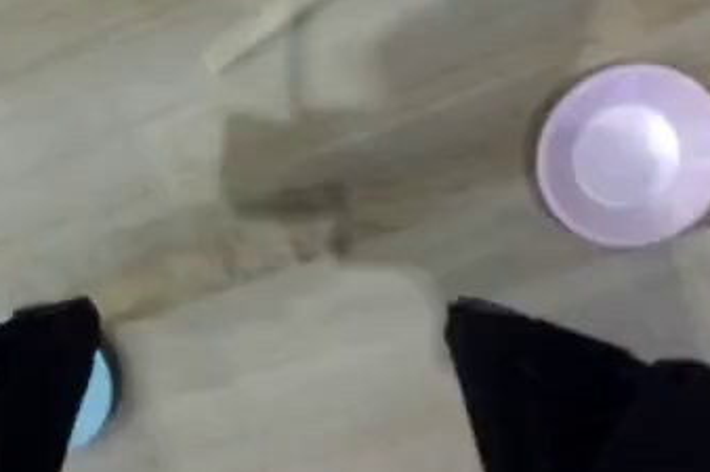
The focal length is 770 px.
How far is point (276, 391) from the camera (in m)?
0.402
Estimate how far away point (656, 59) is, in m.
0.336
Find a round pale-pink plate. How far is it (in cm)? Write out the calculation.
Position in the image: (631, 147)
Opposite edges: (633, 66), (633, 246)
Apparent span = 246 - 66 = 180 px
Actual span: about 7.9 cm
Distance from the camera = focal length * actual span / apparent span = 770 * 7.9 / 180 = 33.8 cm
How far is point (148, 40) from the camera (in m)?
0.371
